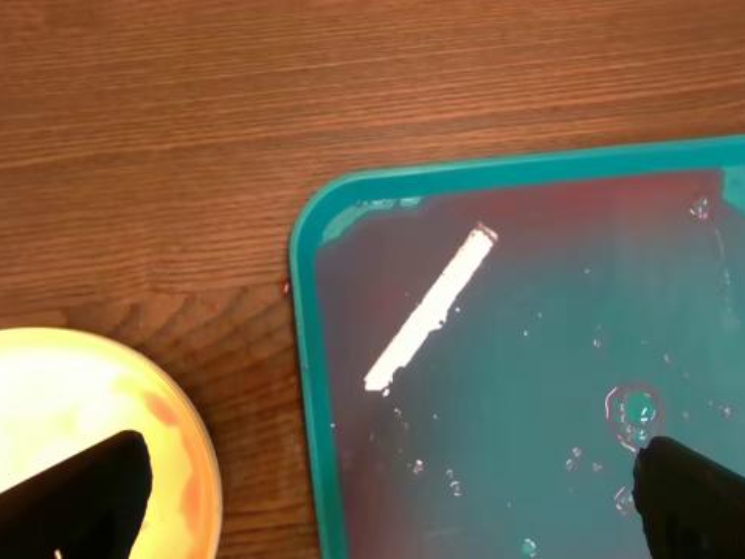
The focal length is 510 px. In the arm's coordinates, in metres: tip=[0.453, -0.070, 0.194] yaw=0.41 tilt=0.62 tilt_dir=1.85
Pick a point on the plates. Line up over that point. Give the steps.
Plates: at (36, 420)
Going straight down, the gripper lands at: (359, 394)
Offset right in the image ≈ -0.171 m
Offset up in the image ≈ -0.015 m
Image right, in the arm's axes = (cos(yaw), sin(yaw)) = (cos(0.41), sin(0.41)) = (0.917, 0.399)
Image up, in the arm's axes = (-sin(yaw), cos(yaw)) = (-0.399, 0.917)
Move = offset right × image right + offset up × image up = -0.171 × (0.917, 0.399) + (-0.015) × (-0.399, 0.917) = (-0.151, -0.082) m
Goal = tip + move = (0.453, -0.070) + (-0.151, -0.082) = (0.302, -0.152) m
Distance to move = √((-0.151)² + (-0.082)²) = 0.172 m
Lined up to begin with (within 0.02 m)? 0.172 ≥ 0.02, so no
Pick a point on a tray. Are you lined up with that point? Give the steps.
Tray: at (303, 266)
Going straight down, the gripper lands at: (359, 394)
Offset right in the image ≈ -0.034 m
Offset up in the image ≈ 0.072 m
Image right, in the arm's axes = (cos(yaw), sin(yaw)) = (cos(0.41), sin(0.41)) = (0.917, 0.399)
Image up, in the arm's axes = (-sin(yaw), cos(yaw)) = (-0.399, 0.917)
Move = offset right × image right + offset up × image up = -0.034 × (0.917, 0.399) + 0.072 × (-0.399, 0.917) = (-0.060, 0.052) m
Goal = tip + move = (0.453, -0.070) + (-0.060, 0.052) = (0.393, -0.018) m
Distance to move = √((-0.060)² + 0.052²) = 0.079 m
Lined up (within 0.02 m)? 0.079 ≥ 0.02, so no
